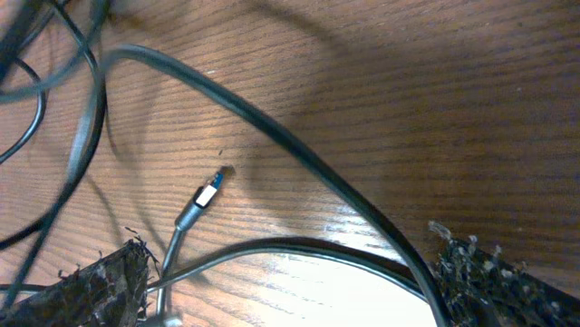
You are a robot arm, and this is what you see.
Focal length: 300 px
| pixel <50, 272>/pixel <111, 44> closer to camera | Pixel <111, 44> |
| measured depth of pixel <188, 199> | 0.152 meters |
| distance from camera to pixel <238, 39> | 0.128 meters |
